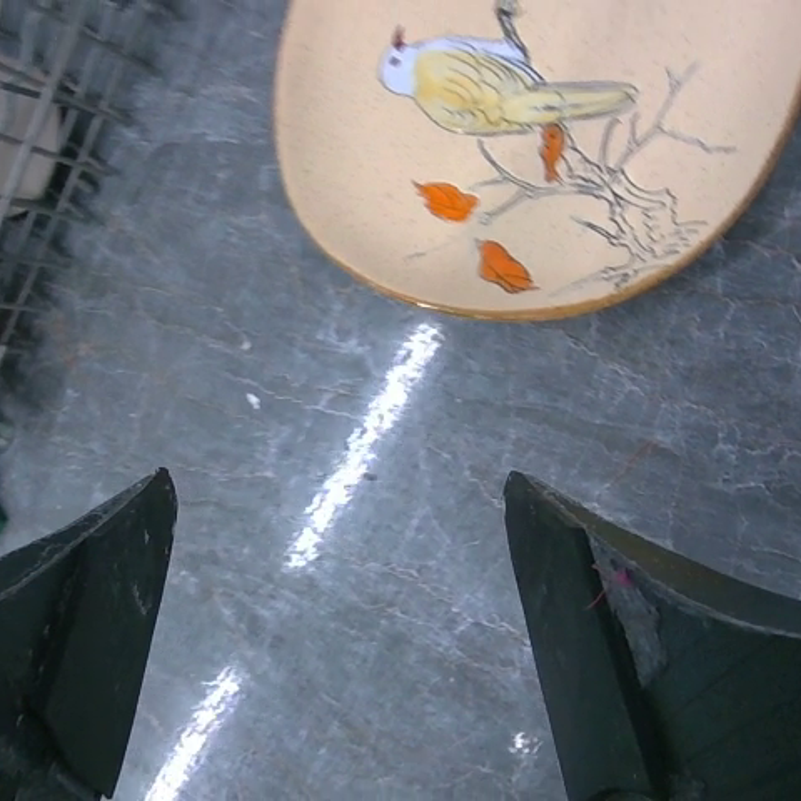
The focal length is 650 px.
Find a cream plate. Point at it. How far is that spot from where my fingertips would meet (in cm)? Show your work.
Where the fingertips would meet: pixel (339, 493), depth ≈ 14.9 cm
Cream plate: pixel (496, 162), depth ≈ 25.5 cm
Ahead = object depth - fingertip depth = 25.5 - 14.9 = 10.6 cm
Right of the fingertips ≈ 6.0 cm
Down from the fingertips ≈ -11.5 cm
Total distance = √(ahead² + right² + down²) = √(10.6² + 6.0² + (-11.5)²) = 16.8 cm
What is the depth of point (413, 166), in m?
0.270
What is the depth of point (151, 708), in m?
0.358
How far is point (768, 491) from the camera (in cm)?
22.4
